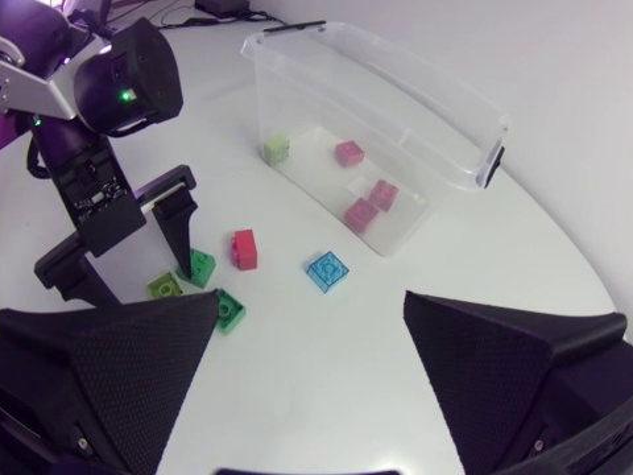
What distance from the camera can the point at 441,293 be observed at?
346 millimetres

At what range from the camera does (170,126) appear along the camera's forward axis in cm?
42.8

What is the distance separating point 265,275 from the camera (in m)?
0.32

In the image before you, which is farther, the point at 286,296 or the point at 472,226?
the point at 472,226

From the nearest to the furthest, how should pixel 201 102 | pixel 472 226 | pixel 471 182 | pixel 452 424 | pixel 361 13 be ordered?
pixel 452 424, pixel 471 182, pixel 472 226, pixel 201 102, pixel 361 13

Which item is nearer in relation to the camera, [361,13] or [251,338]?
[251,338]

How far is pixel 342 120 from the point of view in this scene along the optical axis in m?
0.26

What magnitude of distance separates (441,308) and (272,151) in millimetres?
344

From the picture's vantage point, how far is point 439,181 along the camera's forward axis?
22.8 centimetres

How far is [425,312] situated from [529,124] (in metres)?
0.58

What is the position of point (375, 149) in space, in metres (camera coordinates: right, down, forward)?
(0.053, -0.078, 0.257)

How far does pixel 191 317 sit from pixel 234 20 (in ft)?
3.30

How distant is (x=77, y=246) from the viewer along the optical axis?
0.578 ft

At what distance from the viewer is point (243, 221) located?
35.4cm

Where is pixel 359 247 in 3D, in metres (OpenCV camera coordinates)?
(0.052, 0.012, 0.363)

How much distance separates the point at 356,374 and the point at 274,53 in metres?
0.33

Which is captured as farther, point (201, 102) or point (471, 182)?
point (201, 102)

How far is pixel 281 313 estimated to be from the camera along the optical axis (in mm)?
301

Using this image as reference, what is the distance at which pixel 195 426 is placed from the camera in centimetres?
22.1

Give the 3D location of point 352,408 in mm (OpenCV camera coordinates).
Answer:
(35, 167, 258)

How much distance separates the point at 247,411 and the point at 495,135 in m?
0.39

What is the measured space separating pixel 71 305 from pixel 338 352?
0.30 m

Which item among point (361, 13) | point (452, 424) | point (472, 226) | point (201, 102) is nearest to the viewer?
point (452, 424)
